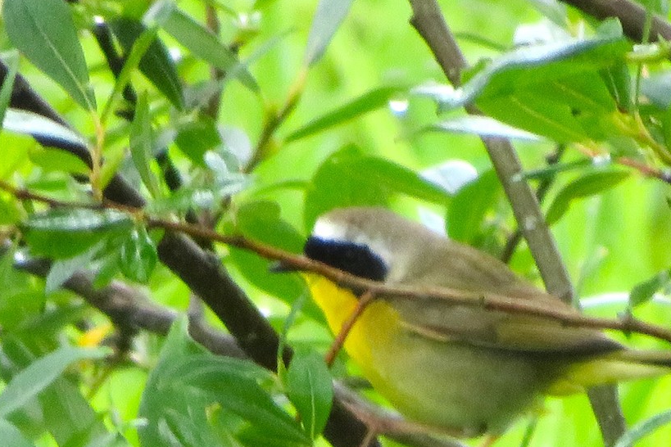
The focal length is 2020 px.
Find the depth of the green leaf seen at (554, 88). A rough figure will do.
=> 0.55 meters
